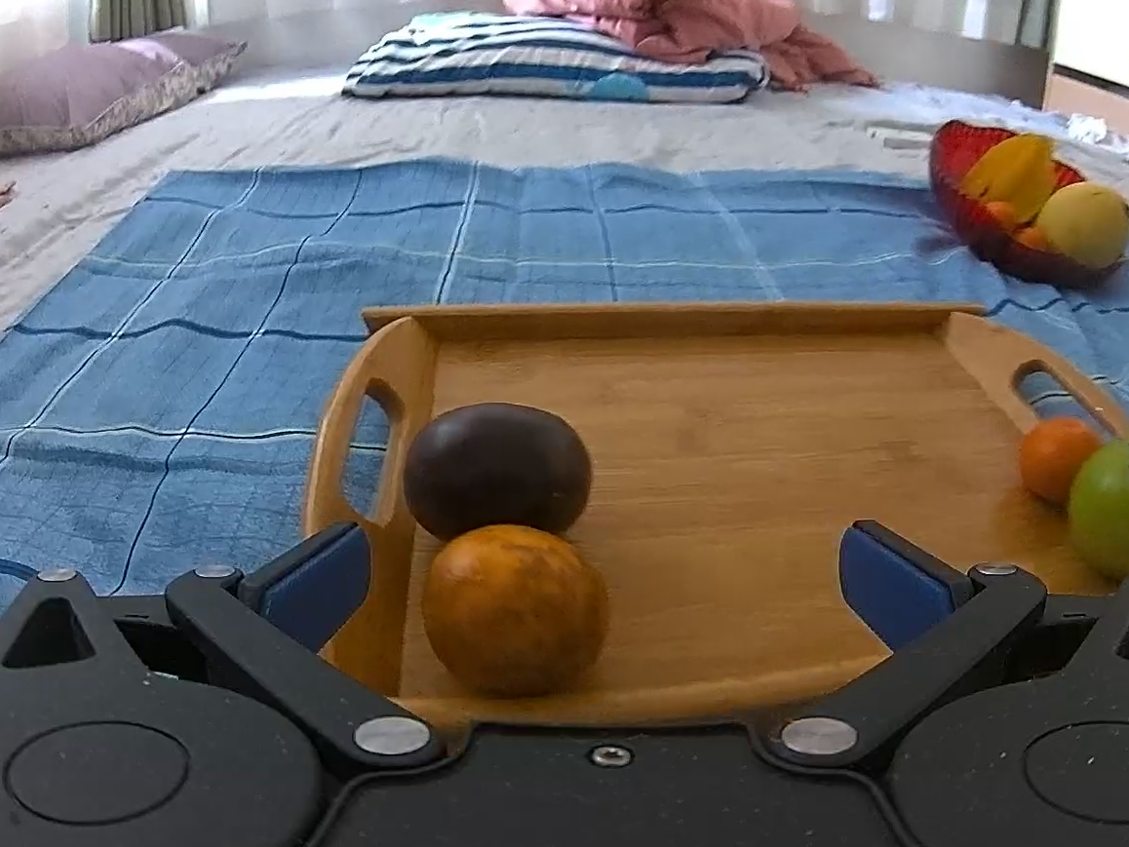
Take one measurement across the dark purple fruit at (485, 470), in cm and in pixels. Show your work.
Physical span ≈ 6.3 cm
Edges: (403, 475), (591, 465)
Span in pixels = sqrt((591 - 403)^2 + (475 - 465)^2) = 188 px
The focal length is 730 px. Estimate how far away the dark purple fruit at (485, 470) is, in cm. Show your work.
Distance = focal length * physical span / span in pixels = 730 * 6.3 / 188 = 24.5 cm
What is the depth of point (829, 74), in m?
1.485
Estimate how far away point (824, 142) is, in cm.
95.2
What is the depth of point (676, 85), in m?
1.107
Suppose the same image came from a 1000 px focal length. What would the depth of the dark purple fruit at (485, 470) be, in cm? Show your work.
Distance = focal length * physical span / span in pixels = 1000 * 6.3 / 188 = 33.5 cm
